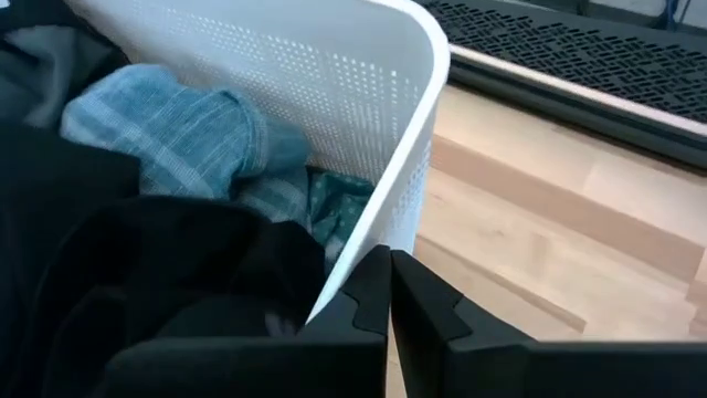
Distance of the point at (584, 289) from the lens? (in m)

0.243 m

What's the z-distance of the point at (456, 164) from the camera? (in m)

0.300 m

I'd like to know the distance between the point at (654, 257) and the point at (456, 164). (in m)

0.149 m

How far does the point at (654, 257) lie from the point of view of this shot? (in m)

0.238 m

